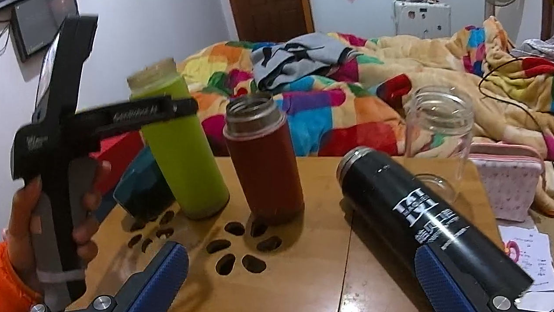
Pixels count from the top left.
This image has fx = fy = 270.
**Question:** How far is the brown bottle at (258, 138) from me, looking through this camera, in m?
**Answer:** The depth is 0.219 metres.

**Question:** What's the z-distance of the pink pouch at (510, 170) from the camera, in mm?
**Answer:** It's about 359 millimetres away.

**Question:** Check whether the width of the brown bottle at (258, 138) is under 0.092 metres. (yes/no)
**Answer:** yes

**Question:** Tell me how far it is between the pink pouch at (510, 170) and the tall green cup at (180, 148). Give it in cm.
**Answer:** They're about 49.3 centimetres apart.

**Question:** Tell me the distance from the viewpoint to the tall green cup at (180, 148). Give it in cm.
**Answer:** 25.5 centimetres from the camera.

